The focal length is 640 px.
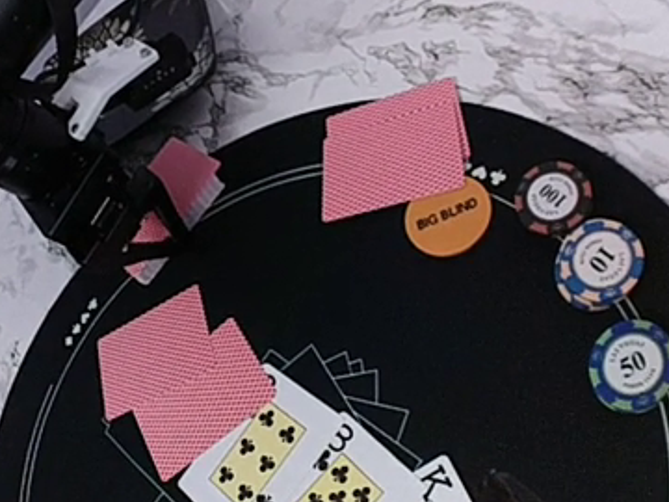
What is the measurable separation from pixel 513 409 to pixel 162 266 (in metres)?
0.25

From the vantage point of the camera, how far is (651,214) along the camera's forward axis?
29.8 cm

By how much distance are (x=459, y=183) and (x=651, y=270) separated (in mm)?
116

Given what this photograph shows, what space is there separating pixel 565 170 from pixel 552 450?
0.14m

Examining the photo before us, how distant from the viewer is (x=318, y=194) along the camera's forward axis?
393mm

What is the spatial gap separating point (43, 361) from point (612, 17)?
456mm

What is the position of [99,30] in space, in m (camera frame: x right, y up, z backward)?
(-0.232, 0.221, -0.583)

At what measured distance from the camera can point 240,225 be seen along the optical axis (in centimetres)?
41.1

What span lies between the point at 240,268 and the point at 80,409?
14.7 centimetres

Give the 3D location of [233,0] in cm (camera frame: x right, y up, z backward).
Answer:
(-8.6, 22.3, -53.8)

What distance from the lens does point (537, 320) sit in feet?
0.99

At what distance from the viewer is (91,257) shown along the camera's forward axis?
0.35 metres

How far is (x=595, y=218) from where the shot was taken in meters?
0.31

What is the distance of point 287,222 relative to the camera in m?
0.40

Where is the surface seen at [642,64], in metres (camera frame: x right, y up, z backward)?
(0.182, 0.103, -0.335)

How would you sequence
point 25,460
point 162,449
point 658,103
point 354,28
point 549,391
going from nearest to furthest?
point 549,391
point 658,103
point 162,449
point 25,460
point 354,28

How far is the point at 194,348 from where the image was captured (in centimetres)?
38.2

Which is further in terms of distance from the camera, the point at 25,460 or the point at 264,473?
the point at 25,460

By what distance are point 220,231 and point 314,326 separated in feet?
0.35

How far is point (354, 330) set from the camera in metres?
0.34

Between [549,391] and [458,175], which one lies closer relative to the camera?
[549,391]

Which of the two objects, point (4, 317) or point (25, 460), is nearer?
point (25, 460)

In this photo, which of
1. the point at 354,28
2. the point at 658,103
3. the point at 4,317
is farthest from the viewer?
the point at 4,317
